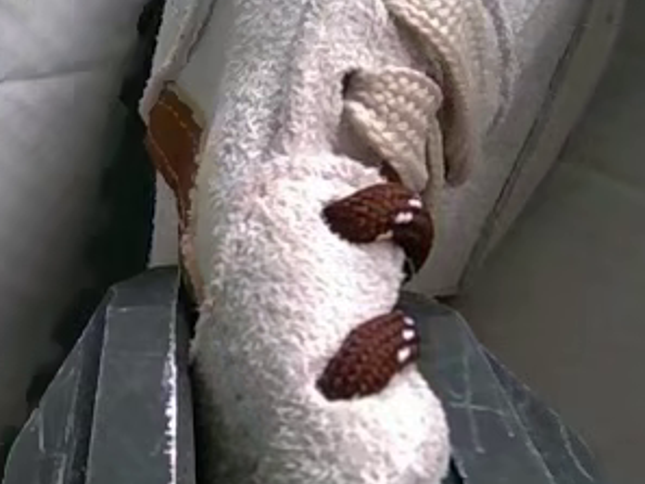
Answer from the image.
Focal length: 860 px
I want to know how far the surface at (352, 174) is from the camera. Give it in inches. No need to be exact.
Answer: 3 in
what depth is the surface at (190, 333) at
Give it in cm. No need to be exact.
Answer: 8 cm
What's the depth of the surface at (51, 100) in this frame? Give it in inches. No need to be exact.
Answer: 4 in
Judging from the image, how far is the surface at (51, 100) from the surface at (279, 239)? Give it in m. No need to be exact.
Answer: 0.05 m
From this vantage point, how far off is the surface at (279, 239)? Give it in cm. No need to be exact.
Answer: 7 cm
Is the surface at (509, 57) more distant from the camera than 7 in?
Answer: no
